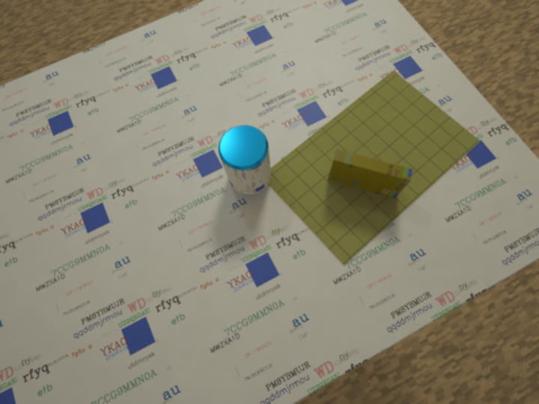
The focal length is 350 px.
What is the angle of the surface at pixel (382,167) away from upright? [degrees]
90°

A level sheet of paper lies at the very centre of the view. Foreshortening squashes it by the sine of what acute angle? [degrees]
71°

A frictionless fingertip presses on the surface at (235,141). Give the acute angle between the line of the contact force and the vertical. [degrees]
0°

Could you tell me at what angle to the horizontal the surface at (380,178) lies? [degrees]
90°

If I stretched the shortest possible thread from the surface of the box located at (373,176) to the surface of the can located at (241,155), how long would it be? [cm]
9.8 centimeters

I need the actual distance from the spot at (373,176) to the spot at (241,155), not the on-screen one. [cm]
20.5 centimeters

